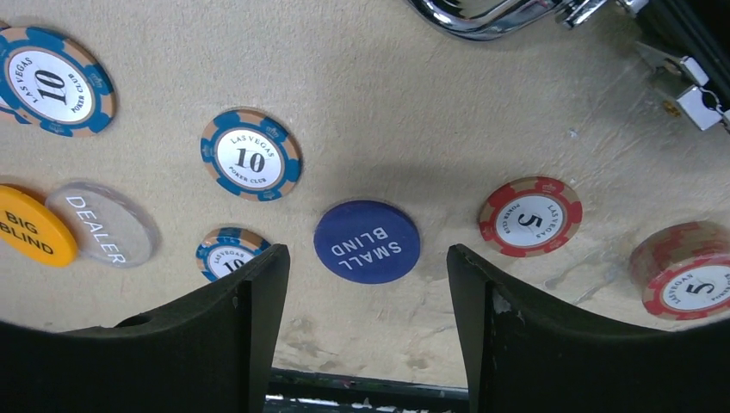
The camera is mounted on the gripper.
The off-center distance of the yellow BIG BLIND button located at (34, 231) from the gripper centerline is 16.1 centimetres to the left.
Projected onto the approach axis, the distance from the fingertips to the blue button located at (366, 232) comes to 1.3 centimetres.
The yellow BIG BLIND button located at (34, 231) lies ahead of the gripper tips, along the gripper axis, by 2.2 centimetres.
